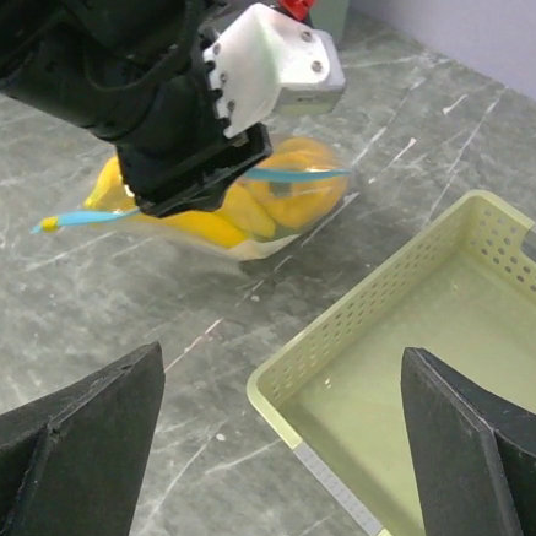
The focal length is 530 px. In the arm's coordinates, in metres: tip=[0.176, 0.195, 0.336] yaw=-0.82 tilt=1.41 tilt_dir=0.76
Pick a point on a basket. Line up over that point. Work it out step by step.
Basket: at (482, 294)
Where the gripper would land: (309, 523)
Gap right in the image ≈ 0.174 m
Gap up in the image ≈ 0.213 m
Image right, in the arm's axes = (cos(yaw), sin(yaw)) = (cos(-0.82), sin(-0.82)) = (0.682, -0.731)
Image up, in the arm's axes = (-sin(yaw), cos(yaw)) = (0.731, 0.682)
Move = gap right · image right + gap up · image up = 0.174 · (0.682, -0.731) + 0.213 · (0.731, 0.682) = (0.274, 0.018) m
Goal = tip + move = (0.176, 0.195) + (0.274, 0.018) = (0.450, 0.213) m
Distance to move = √(0.274² + 0.018²) = 0.275 m
Lined up before moving (within 0.02 m)? 0.275 ≥ 0.02, so no
